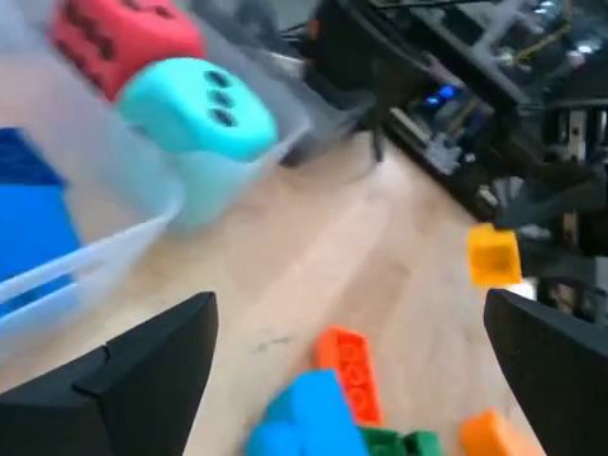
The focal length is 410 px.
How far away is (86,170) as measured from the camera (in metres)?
0.27

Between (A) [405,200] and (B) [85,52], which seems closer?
(B) [85,52]

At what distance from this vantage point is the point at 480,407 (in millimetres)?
349

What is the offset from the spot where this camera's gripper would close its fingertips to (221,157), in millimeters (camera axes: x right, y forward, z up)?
(-59, 125, 60)

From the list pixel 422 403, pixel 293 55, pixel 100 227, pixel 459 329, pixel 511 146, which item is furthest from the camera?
pixel 511 146

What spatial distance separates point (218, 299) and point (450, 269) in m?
0.32

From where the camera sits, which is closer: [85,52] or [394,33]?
[85,52]

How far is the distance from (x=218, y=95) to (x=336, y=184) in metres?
0.22

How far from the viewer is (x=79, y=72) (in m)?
0.29

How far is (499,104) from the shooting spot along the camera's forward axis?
0.94 m

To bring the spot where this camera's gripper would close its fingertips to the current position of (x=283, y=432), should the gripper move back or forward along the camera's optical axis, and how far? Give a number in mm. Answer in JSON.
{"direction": "forward", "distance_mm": 93}

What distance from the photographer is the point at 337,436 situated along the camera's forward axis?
0.21 metres

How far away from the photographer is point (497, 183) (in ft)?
2.17

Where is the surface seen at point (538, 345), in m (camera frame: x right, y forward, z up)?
(0.049, 0.084, -0.024)

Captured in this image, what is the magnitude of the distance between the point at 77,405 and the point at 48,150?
0.26m

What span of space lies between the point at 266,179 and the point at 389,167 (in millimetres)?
256

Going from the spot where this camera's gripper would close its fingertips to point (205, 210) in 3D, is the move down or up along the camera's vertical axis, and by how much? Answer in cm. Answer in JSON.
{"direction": "up", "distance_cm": 3.1}

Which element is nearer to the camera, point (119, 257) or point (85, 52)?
point (119, 257)

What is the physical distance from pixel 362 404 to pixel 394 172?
396 millimetres

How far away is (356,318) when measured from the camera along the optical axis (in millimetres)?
334

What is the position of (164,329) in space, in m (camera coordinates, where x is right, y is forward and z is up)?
(-0.028, 0.081, -0.020)

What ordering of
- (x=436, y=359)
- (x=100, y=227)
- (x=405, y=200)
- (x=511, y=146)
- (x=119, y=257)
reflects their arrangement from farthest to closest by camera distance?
(x=511, y=146), (x=405, y=200), (x=436, y=359), (x=100, y=227), (x=119, y=257)

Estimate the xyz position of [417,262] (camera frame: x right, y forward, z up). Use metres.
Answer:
(0.126, 0.454, -0.039)

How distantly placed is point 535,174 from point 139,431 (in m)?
0.34

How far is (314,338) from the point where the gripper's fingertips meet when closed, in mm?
195

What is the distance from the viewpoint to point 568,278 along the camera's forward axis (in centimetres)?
30.9

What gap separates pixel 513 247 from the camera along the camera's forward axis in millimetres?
268
